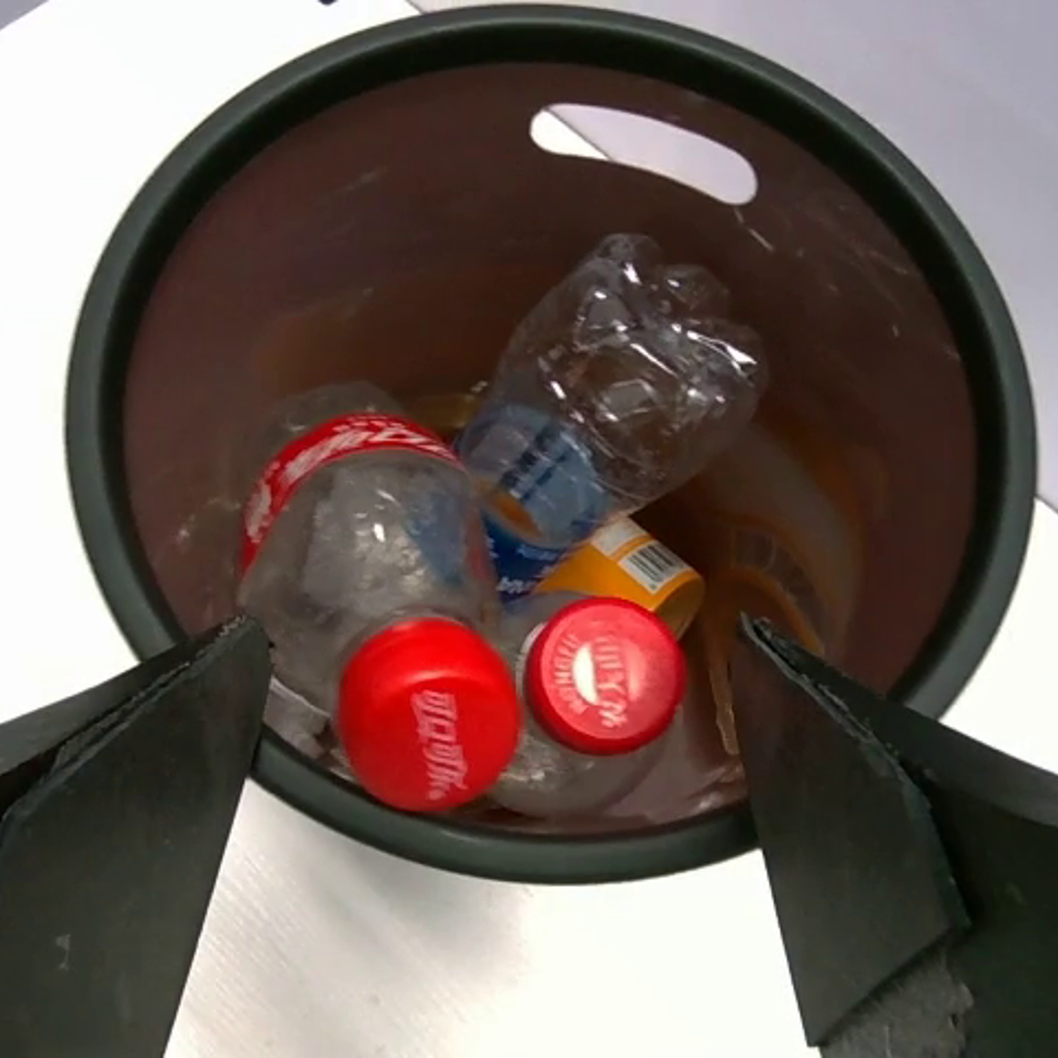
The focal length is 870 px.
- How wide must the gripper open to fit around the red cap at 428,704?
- Approximately 1.2 inches.
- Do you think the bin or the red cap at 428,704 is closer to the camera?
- The red cap.
